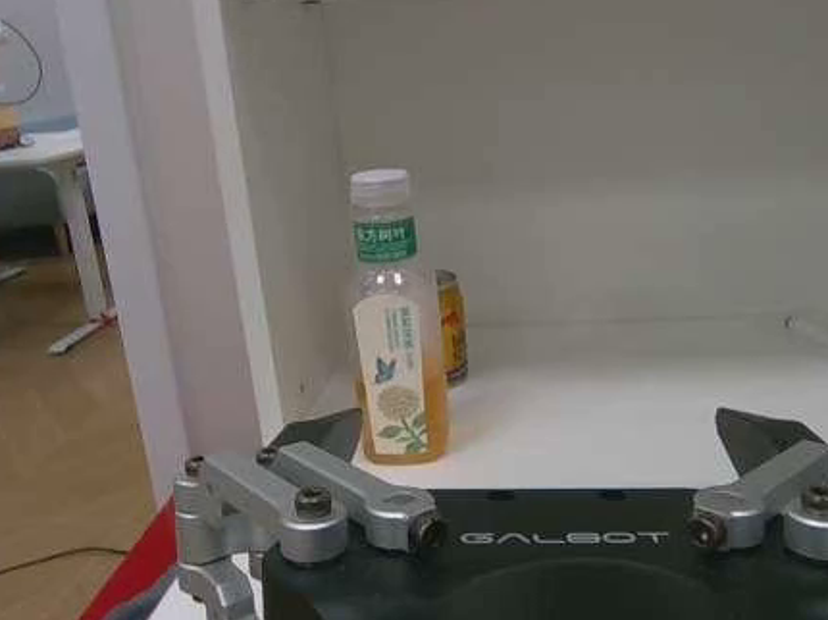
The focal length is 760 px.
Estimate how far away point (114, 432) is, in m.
2.154
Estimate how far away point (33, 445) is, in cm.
211.6
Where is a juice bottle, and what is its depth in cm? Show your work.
Location: (393, 301)
Edge pixels: (381, 171), (408, 462)
Size in the image = √((408 − 381)² + (462 − 171)²) = 292 px
Actual size ≈ 20.2 cm
Depth = focal length × actual size ÷ size in the image = 760 × 20.2 ÷ 292 = 52.6 cm
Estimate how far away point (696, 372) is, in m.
0.650
